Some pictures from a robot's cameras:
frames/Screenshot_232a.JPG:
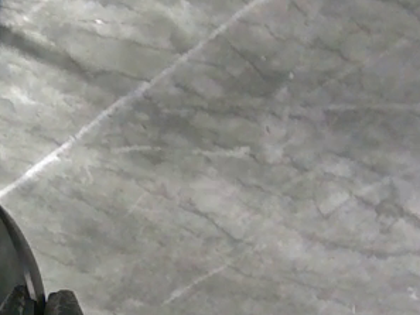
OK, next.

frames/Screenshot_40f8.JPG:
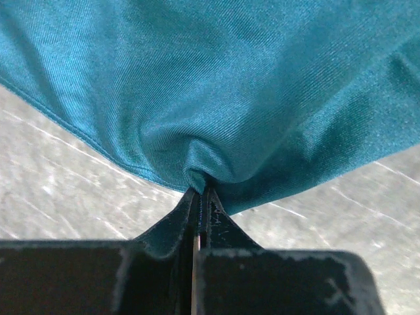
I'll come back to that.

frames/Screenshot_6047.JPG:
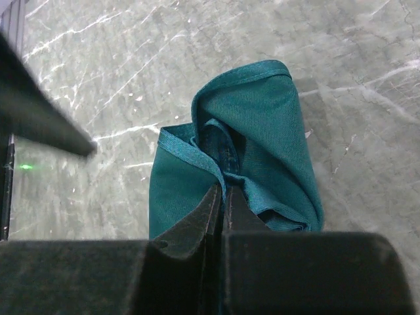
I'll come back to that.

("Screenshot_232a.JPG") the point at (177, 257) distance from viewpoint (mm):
239
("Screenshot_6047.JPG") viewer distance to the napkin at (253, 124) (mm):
134
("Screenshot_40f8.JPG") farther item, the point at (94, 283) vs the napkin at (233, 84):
napkin at (233, 84)
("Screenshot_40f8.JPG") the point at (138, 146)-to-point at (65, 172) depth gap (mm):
38
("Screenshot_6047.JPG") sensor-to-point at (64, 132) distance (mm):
102
